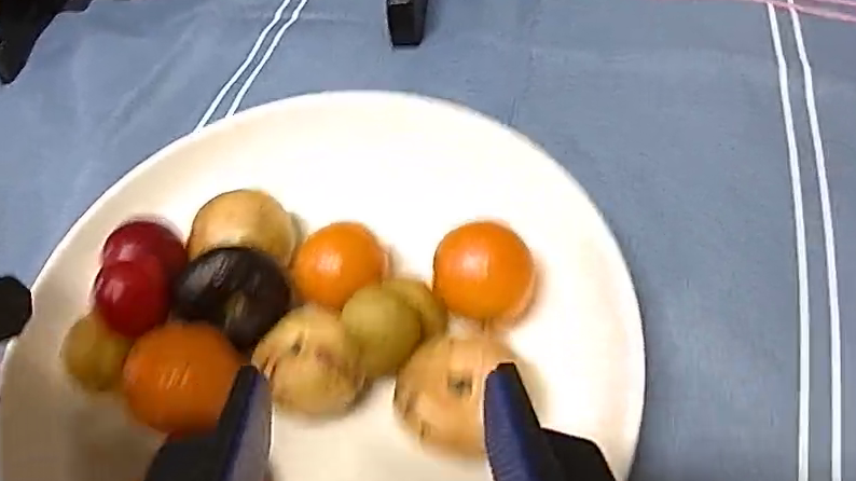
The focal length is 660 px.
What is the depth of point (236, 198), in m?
0.272
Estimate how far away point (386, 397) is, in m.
0.238
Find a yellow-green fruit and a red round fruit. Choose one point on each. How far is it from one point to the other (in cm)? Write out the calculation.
Yellow-green fruit: at (386, 327), depth: about 22.1 cm
Red round fruit: at (128, 287), depth: about 23.3 cm
Difference in the image plane: about 9.6 cm
Depth difference = 23.3 - 22.1 = 1.2 cm
Distance = sqrt(difference in the image plane^2 + depth difference^2) = sqrt(9.6^2 + 1.2^2) = 9.7 cm
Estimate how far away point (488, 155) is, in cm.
26.8
